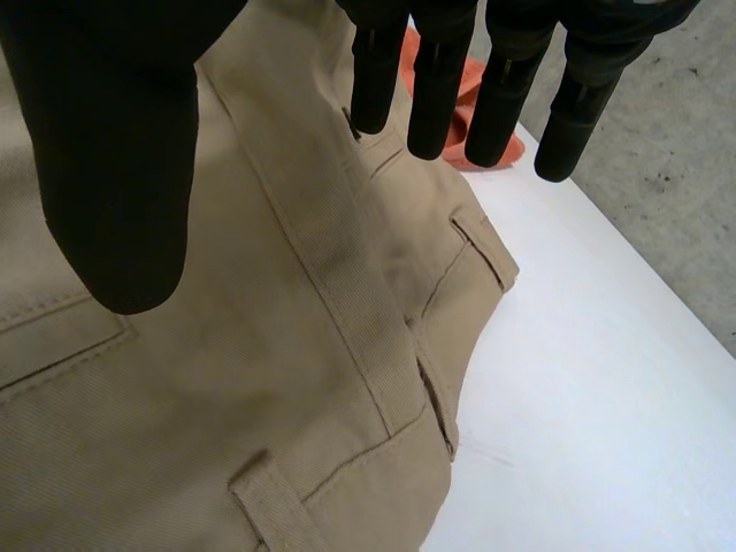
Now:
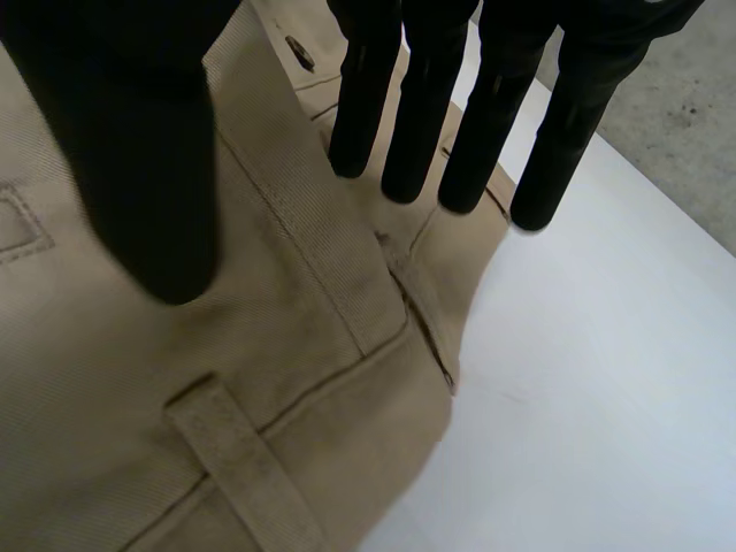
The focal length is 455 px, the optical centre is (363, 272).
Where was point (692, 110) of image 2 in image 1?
[666, 178]
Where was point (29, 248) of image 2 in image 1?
[119, 340]
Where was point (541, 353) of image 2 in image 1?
[526, 416]
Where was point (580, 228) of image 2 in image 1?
[562, 290]
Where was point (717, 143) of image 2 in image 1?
[686, 210]
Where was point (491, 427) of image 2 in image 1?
[482, 487]
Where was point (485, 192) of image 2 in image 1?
[485, 262]
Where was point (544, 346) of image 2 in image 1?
[529, 409]
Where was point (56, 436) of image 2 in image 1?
[144, 510]
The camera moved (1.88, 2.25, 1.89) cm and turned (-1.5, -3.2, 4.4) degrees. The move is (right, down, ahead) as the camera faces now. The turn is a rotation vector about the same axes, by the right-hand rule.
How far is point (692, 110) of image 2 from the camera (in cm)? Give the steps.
Match in image 1: (666, 178)
Lens distortion: small
Corrected for the turn = (666, 178) rotated by (1.5, 3.2, -4.4) degrees = (697, 136)
Shift in y = 136 - 110 = 26 px
Pixels from centre = 136 - 272 = -136 px
Depth = (focal length * move down - pixels from centre * move ahead) / shift = (455 * 2.25 - (-136) * 1.89) / 26 = (1023.75 - (-257.04)) / 26 = 1280.79 / 26 = 49.3 cm
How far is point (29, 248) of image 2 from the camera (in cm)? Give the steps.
Match in image 1: (119, 340)
Lens distortion: small
Corrected for the turn = (119, 340) rotated by (1.5, 3.2, -4.4) degrees = (157, 343)
Shift in x = 157 - 29 = 128 px
Pixels from centre = 157 - 363 = -206 px
Depth = (focal length * move right - pixels from centre * move ahead) / shift = (455 * 1.88 - (-206) * 1.89) / 128 = (855.4 - (-389.34)) / 128 = 1244.74 / 128 = 9.7 cm
